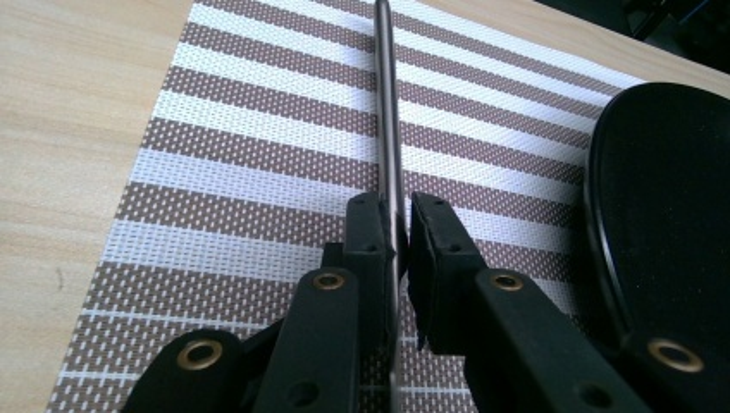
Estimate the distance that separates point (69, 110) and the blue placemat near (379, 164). I can't tell, because I don't see any blue placemat.
